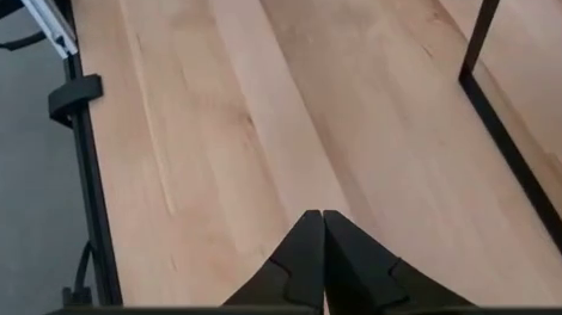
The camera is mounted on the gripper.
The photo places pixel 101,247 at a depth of 32.7 centimetres.
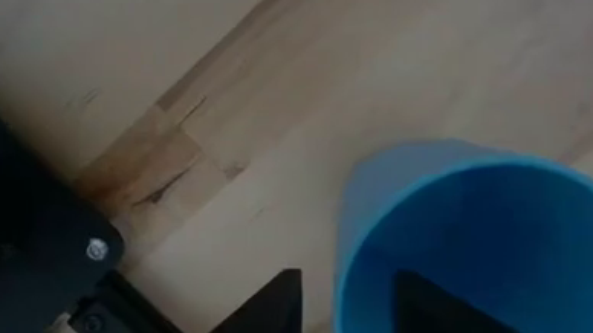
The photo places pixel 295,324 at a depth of 8.1 centimetres.
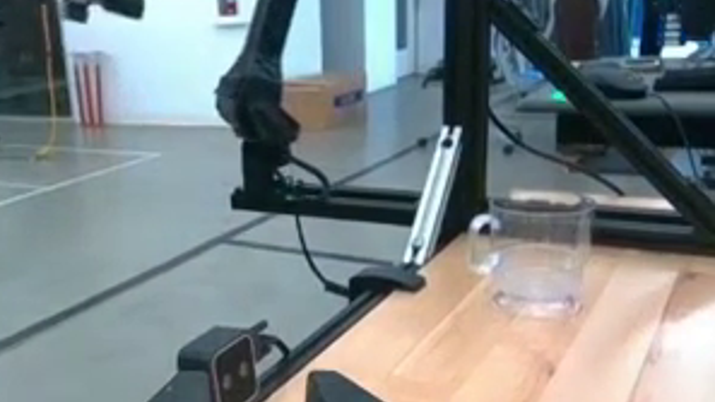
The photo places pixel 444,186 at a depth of 78.7 centimetres.
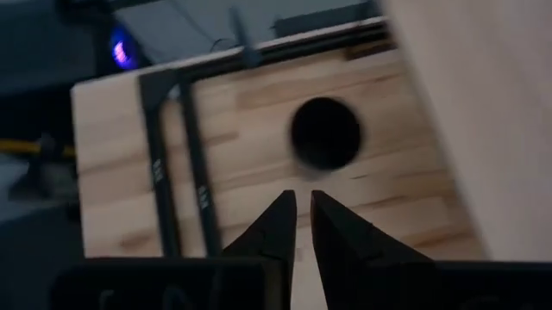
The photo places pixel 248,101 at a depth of 42.3 centimetres.
